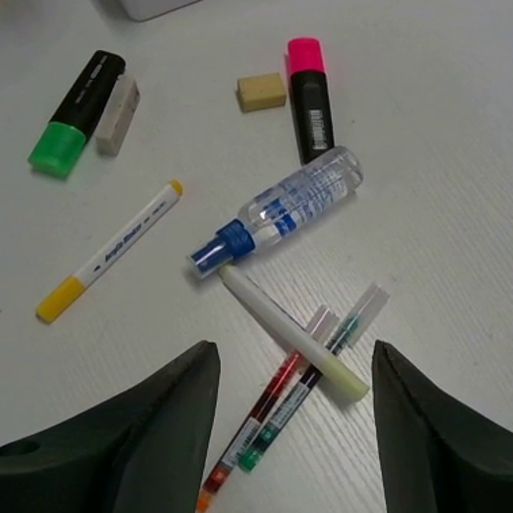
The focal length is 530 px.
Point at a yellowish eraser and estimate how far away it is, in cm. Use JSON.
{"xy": [260, 92], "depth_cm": 38.9}
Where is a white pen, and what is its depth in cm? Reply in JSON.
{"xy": [122, 241], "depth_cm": 34.1}
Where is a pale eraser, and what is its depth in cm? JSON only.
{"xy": [110, 133], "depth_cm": 35.5}
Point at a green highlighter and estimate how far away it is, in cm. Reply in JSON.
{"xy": [68, 131], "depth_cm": 35.5}
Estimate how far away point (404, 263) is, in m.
0.366
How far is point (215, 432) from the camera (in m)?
0.313
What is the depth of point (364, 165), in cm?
38.9
